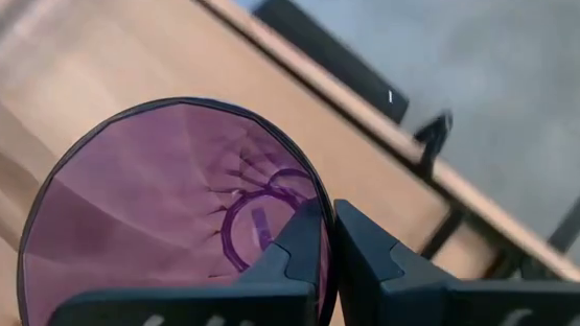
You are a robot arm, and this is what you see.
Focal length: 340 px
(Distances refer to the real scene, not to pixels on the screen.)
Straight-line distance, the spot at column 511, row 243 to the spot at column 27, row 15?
Roughly 23.6 inches.
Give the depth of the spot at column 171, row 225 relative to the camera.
Around 5.2 inches.
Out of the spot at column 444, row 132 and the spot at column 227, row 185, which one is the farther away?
It would be the spot at column 444, row 132.
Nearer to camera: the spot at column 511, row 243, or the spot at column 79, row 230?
The closer one is the spot at column 79, row 230.
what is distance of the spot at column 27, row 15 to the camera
13.2 inches from the camera.
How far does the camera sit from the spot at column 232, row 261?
The camera is 5.2 inches from the spot at column 232, row 261.
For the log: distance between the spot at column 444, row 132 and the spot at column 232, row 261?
Somewhere around 13.3 inches.
